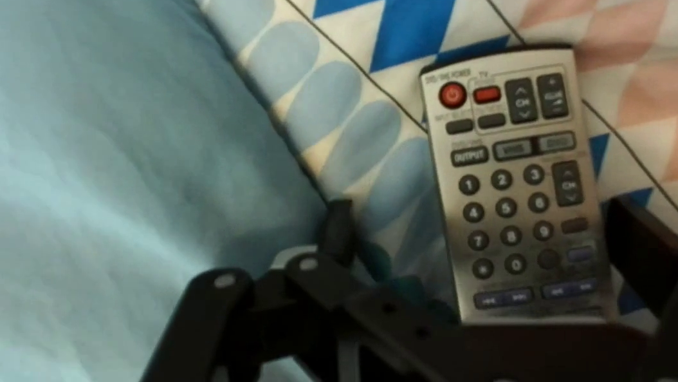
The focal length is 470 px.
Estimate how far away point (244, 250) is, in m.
0.127
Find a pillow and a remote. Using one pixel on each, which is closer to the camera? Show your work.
Pillow: pixel (146, 187), depth ≈ 11.7 cm
Remote: pixel (503, 104), depth ≈ 14.4 cm
Compare the depths: 11.7 < 14.4
Closer: pillow
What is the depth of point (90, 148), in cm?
11.2
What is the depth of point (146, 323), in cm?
11.5
